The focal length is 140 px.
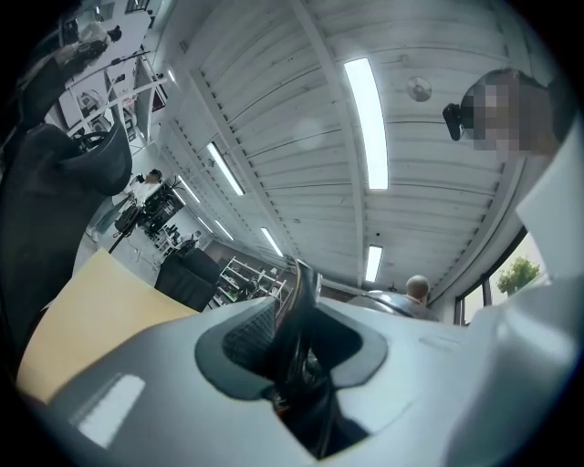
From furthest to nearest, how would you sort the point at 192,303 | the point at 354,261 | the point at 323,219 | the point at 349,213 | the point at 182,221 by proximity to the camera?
the point at 182,221 > the point at 354,261 > the point at 323,219 > the point at 349,213 > the point at 192,303

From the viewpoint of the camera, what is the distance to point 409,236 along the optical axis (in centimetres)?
125.4

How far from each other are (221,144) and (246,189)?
799 mm

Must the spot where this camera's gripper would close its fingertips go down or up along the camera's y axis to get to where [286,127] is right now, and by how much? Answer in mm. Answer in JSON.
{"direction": "up", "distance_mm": 1059}

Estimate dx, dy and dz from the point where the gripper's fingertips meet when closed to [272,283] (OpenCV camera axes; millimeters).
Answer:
(-422, 1131, 3060)

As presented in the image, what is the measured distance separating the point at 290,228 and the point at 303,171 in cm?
115.7

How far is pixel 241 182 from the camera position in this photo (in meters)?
2.106

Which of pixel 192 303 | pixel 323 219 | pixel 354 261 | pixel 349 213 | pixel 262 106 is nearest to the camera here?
pixel 192 303

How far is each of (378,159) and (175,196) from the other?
4.512 m

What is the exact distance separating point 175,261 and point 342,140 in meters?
1.396

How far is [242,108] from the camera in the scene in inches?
44.27

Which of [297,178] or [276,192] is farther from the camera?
[276,192]

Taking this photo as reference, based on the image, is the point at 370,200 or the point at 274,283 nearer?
the point at 370,200

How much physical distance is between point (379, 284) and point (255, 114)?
123.80 inches

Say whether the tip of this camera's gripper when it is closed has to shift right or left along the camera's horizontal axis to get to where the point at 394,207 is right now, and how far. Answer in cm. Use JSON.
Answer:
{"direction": "right", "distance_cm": 100.8}

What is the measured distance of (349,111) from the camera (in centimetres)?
70.4

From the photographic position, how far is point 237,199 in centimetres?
261.0

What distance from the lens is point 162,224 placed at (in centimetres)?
306.4

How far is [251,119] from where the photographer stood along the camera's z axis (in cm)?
120.1

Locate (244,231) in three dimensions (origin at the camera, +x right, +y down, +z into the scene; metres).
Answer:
(-1.156, -0.061, 3.402)

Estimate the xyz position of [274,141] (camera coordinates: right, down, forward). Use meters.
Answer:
(-0.164, -0.973, 1.301)

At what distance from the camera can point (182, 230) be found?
3189 millimetres

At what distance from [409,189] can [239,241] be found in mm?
3820

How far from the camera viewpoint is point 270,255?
3575 mm

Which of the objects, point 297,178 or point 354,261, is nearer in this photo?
point 297,178

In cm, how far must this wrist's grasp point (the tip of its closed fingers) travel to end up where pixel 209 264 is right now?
72.6

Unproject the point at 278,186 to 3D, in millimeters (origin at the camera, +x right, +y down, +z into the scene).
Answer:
(-147, -629, 1783)
